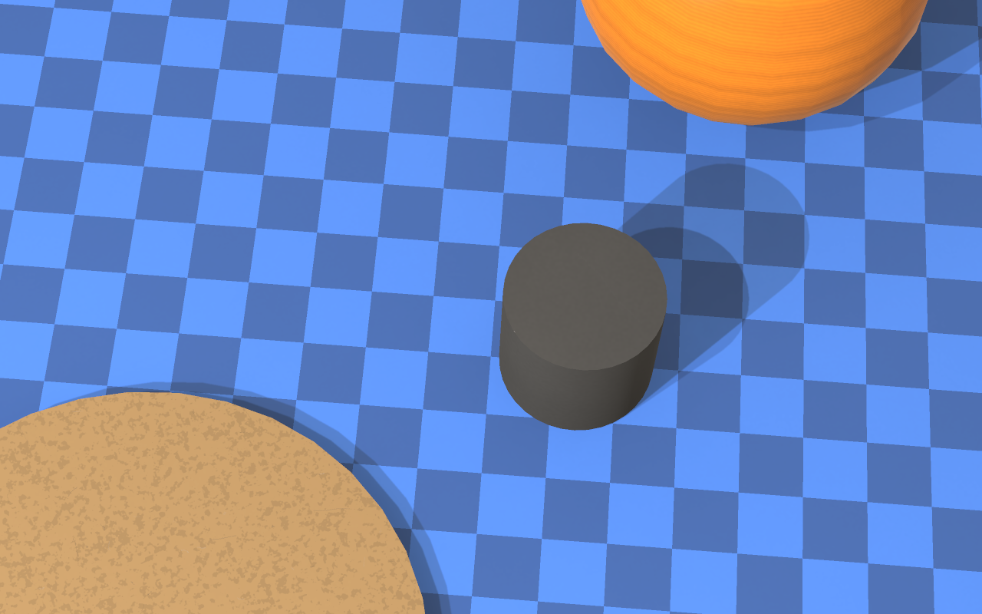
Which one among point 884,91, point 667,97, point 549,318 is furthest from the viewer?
point 884,91

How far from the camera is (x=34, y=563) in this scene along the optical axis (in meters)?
0.348

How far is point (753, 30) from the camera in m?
0.349

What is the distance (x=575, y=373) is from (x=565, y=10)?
0.301 feet

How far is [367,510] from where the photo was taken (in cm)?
35.3

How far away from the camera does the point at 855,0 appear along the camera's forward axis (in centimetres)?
34.9

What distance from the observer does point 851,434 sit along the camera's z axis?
36.6 cm

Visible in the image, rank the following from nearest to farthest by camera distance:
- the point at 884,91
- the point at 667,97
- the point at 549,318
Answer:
1. the point at 549,318
2. the point at 667,97
3. the point at 884,91

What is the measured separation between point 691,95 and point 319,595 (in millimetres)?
108

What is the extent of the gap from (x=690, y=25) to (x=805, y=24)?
19mm

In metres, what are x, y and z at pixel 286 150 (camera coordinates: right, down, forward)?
(-0.038, -0.029, 0.389)

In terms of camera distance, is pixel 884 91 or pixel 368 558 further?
pixel 884 91

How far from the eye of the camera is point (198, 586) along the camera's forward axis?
347mm

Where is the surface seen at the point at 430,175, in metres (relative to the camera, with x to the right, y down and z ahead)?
(-0.011, -0.025, 0.387)

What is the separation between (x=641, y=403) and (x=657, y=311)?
0.087ft

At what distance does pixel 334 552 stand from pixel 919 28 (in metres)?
0.155

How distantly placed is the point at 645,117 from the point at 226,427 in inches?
3.95

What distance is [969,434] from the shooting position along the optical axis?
366 mm

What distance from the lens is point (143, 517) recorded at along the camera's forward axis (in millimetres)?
352

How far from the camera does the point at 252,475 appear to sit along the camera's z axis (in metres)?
0.356

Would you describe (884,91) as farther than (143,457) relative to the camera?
Yes

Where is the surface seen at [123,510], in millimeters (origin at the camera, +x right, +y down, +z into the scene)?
(-62, 34, 353)

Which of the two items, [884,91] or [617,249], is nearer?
[617,249]
